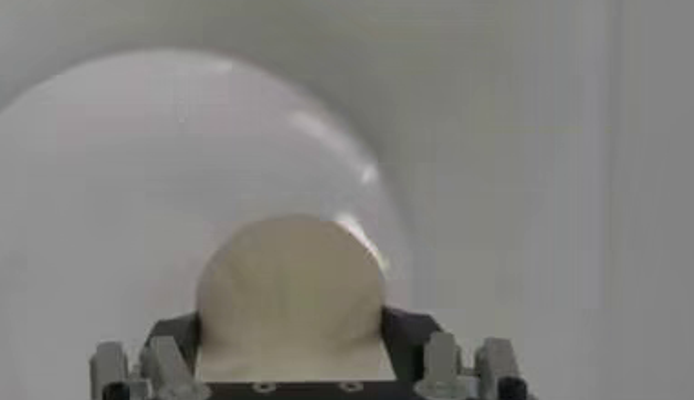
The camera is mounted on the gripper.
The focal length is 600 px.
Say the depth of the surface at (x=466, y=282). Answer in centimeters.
47.1 centimeters

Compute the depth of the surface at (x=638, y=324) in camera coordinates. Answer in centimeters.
51.6 centimeters

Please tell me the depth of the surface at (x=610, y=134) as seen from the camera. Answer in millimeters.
531 millimeters

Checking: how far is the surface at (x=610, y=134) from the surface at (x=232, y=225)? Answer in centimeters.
33.1 centimeters

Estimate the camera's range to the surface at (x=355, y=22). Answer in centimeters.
43.9 centimeters

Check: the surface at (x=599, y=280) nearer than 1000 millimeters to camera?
Yes

